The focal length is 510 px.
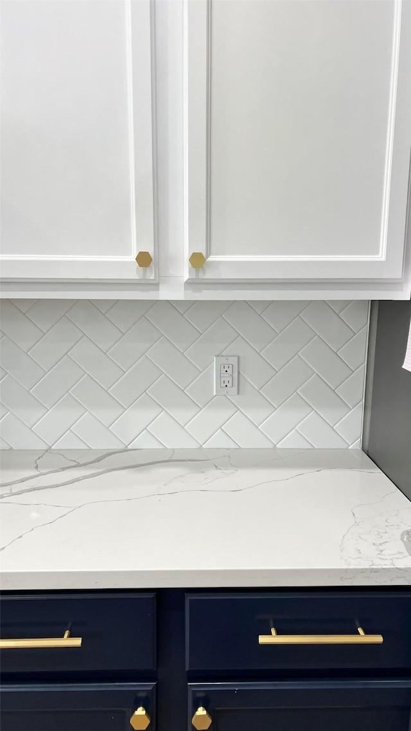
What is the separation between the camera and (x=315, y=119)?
3.51 feet

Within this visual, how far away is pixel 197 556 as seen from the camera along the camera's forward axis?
0.95 m

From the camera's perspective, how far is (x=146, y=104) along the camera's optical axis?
1048 millimetres

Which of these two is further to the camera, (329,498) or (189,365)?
(189,365)

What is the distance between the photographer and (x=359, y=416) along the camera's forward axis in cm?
150

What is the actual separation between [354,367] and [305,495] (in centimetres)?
45

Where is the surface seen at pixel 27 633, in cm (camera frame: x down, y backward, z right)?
(49, -94, -33)

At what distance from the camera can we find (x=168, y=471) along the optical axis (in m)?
1.34

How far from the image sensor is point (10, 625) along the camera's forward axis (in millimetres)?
935

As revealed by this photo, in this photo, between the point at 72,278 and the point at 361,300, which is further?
the point at 361,300

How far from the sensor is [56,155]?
1071 millimetres

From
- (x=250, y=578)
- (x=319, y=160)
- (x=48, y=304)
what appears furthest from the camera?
(x=48, y=304)

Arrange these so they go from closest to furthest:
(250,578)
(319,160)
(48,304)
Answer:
(250,578)
(319,160)
(48,304)

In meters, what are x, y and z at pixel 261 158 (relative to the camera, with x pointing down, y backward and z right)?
(-0.44, -1.08, 0.12)

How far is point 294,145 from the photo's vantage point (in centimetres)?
108

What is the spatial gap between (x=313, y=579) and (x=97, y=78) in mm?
1065

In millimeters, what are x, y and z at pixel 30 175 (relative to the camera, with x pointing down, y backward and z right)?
(-401, -1079, -370)

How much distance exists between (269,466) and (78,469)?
510 mm

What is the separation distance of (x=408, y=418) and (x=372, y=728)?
631 mm

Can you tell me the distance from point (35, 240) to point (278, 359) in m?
0.73

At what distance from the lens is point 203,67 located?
1033mm

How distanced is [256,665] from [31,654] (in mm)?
414

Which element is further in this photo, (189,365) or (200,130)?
(189,365)
